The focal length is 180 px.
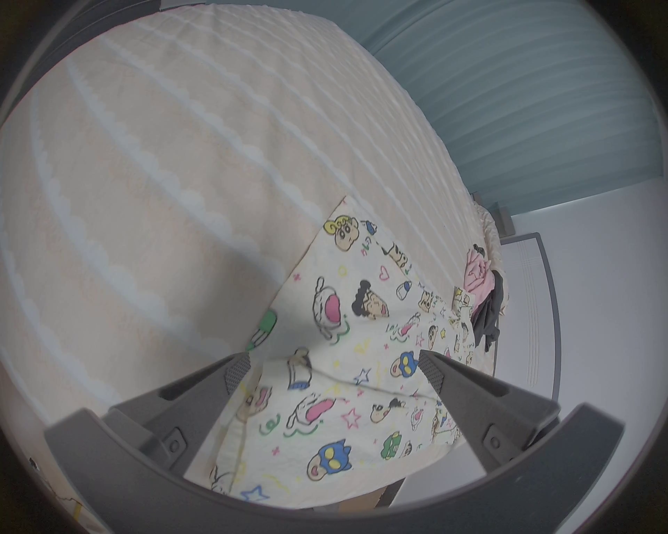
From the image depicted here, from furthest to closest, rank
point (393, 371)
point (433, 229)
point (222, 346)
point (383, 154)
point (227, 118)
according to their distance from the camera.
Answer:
point (433, 229), point (383, 154), point (393, 371), point (227, 118), point (222, 346)

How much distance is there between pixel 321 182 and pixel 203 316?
0.593 feet

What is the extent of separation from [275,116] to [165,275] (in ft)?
0.69

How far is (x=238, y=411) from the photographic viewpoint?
10.4cm

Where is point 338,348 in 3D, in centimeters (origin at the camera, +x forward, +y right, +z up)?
(17.1, 0.5, -8.1)

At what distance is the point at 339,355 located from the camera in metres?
0.17

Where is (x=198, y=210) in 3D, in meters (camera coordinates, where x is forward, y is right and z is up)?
(0.119, -0.105, 0.044)

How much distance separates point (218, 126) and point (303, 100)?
150mm

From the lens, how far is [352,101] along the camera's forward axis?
29.3 cm

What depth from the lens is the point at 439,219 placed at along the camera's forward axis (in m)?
0.44

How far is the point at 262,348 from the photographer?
0.13 metres

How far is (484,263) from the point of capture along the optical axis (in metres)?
0.57

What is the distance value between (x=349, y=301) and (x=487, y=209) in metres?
1.96

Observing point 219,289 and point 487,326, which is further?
point 487,326

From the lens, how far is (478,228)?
2.949 ft

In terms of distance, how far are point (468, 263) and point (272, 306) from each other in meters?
0.69

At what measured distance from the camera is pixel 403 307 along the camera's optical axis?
256 mm

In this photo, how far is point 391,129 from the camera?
37.8cm

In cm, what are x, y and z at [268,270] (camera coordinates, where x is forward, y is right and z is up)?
(14.8, -5.4, -0.3)

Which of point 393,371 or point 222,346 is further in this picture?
point 393,371

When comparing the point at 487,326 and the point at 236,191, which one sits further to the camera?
the point at 487,326

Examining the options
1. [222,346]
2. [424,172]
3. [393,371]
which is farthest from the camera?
[424,172]

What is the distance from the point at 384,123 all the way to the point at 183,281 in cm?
49.6
